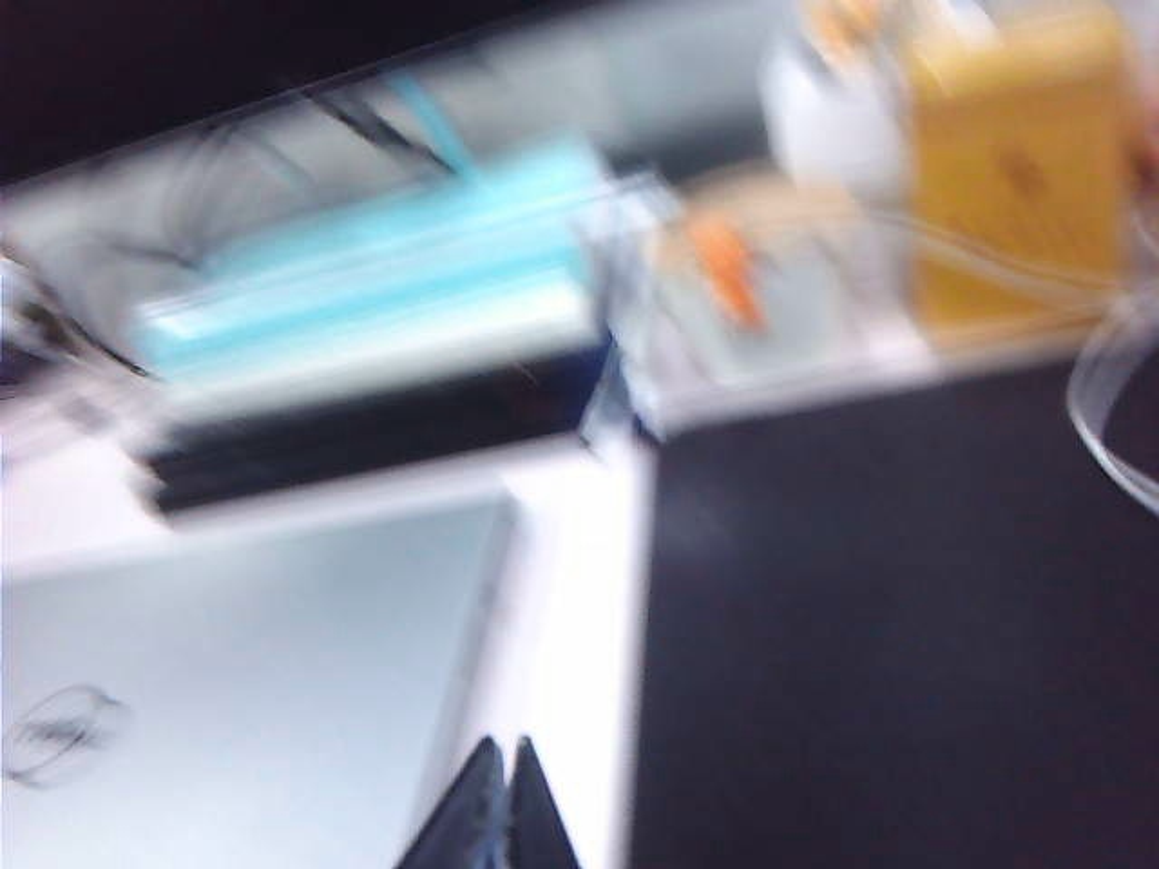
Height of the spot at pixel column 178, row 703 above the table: 1.8 cm.
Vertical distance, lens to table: 22.1 cm.
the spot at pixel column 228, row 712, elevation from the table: 1.7 cm.
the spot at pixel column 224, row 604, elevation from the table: 1.7 cm.
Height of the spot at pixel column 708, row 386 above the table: 0.0 cm.
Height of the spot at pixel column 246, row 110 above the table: 18.5 cm.
